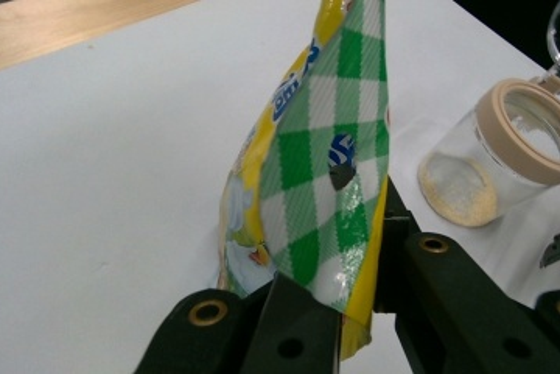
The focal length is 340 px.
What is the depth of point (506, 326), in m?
0.05
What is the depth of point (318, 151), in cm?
6.9
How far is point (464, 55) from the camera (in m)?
0.41
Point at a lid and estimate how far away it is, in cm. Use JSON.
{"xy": [523, 119], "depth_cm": 25.6}
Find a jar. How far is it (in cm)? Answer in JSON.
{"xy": [514, 150], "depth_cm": 20.9}
